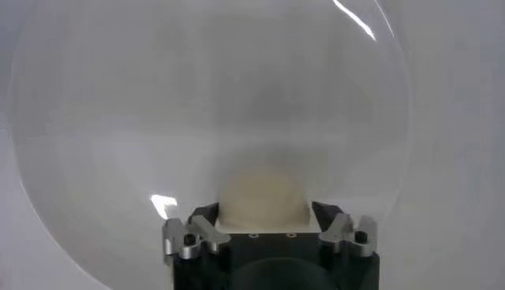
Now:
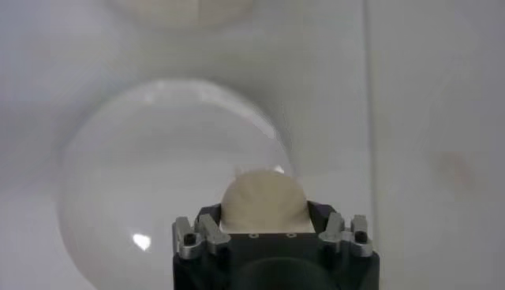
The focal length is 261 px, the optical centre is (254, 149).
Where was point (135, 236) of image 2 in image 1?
[149, 198]
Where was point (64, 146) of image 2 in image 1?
[25, 39]
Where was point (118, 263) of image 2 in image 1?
[124, 239]
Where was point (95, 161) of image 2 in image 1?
[80, 66]
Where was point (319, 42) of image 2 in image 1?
out of view
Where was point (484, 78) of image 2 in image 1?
out of view
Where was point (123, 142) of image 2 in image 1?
[126, 35]
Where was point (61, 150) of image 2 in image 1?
[21, 44]
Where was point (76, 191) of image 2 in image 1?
[49, 118]
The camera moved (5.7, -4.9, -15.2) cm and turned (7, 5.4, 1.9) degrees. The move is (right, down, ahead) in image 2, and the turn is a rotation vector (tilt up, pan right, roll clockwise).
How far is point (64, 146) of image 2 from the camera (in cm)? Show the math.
Match in image 1: (25, 39)
Lens distortion: small
With the camera's turn undone = (25, 39) rotated by (-7, -5.4, -1.9) degrees = (-14, 75)
Parallax in x = -14 - 64 = -78 px
Pixels from centre = -14 - 254 = -268 px
Depth = (focal length * move right - pixels from centre * move ahead) / parallax = (261 * 5.7 - (-268) * (-15.2)) / (-78) = (1487.7 - 4073.6) / (-78) = -2585.9 / (-78) = 33.2 cm
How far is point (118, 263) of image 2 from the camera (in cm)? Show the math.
Match in image 1: (124, 239)
Lens distortion: small
With the camera's turn undone = (124, 239) rotated by (-7, -5.4, -1.9) degrees = (87, 288)
Parallax in x = 87 - 118 = -31 px
Pixels from centre = 87 - 254 = -167 px
Depth = (focal length * move right - pixels from centre * move ahead) / parallax = (261 * 5.7 - (-167) * (-15.2)) / (-31) = (1487.7 - 2538.4) / (-31) = -1050.7 / (-31) = 33.9 cm
